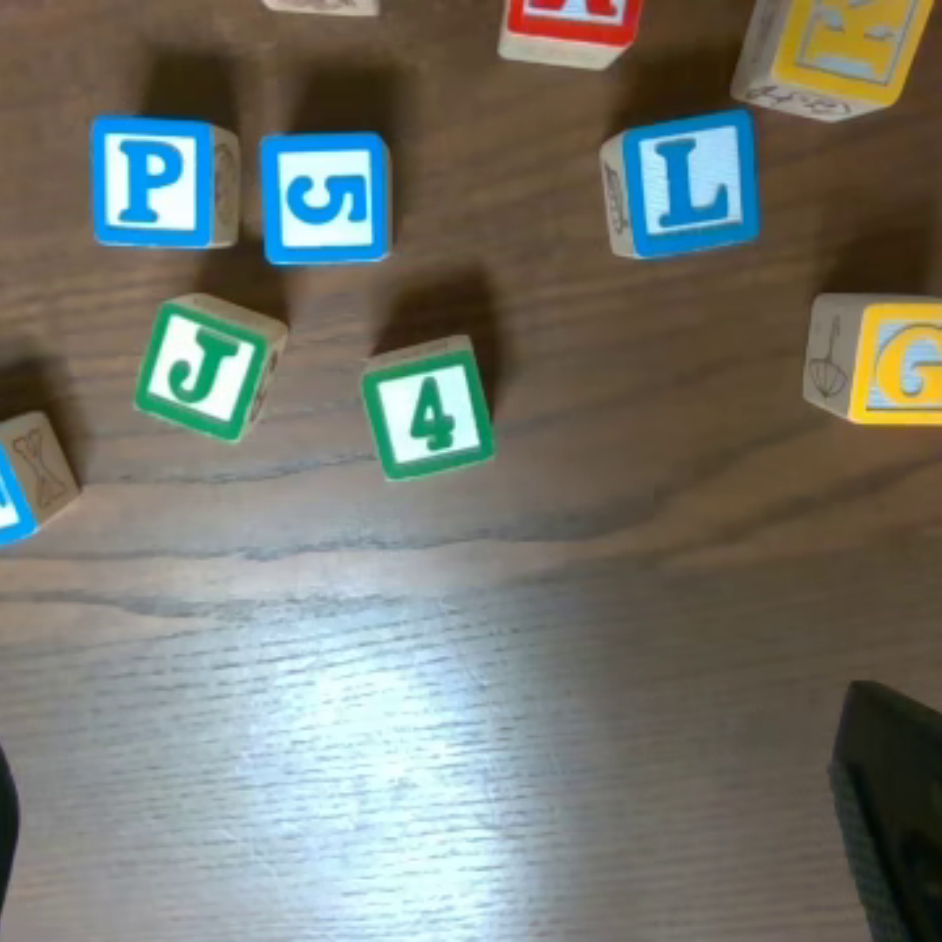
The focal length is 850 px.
Input: If the green-edged cube located at [213, 351] and the wooden block located at [893, 354] swapped places, which one would move leftward in the picture, the green-edged cube located at [213, 351] or the wooden block located at [893, 354]?
Output: The wooden block.
Input: Which side of the green-edged cube located at [213, 351], right or left in the camera view, faces away from the wooden block located at [893, 354]?
Output: Left.
